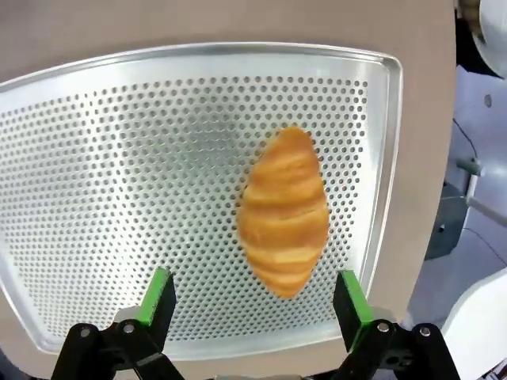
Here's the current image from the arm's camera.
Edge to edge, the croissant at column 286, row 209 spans 6.8 cm.
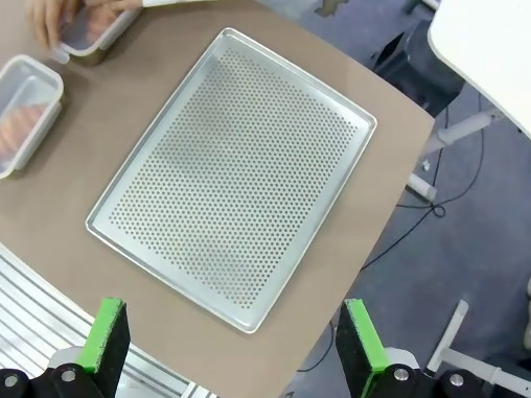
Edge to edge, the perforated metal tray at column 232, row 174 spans 31.1 cm.
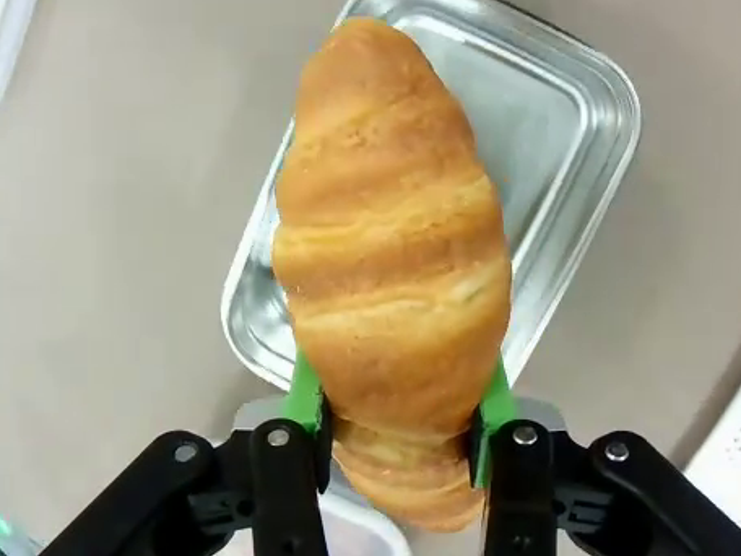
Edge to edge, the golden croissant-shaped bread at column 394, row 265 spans 4.9 cm.
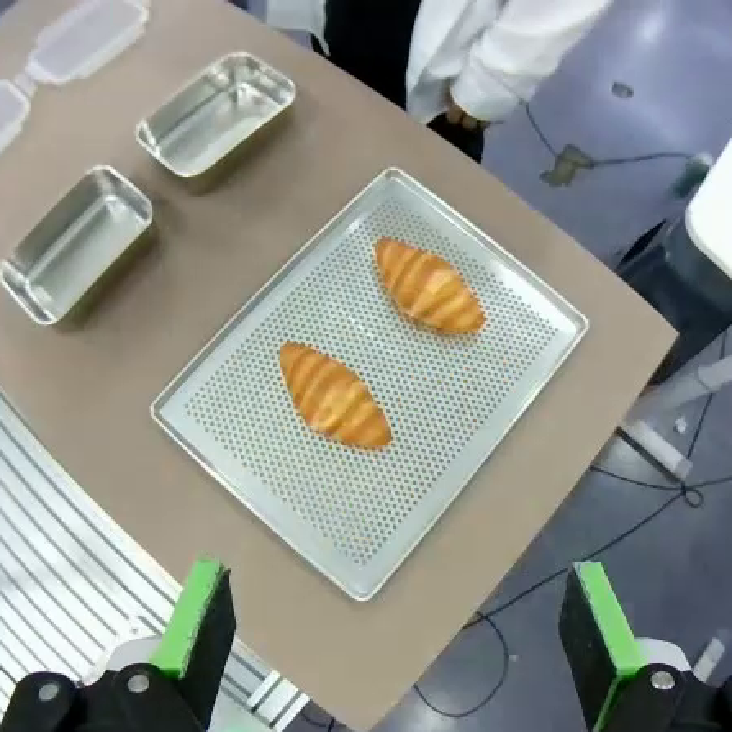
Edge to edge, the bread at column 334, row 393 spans 7.1 cm.
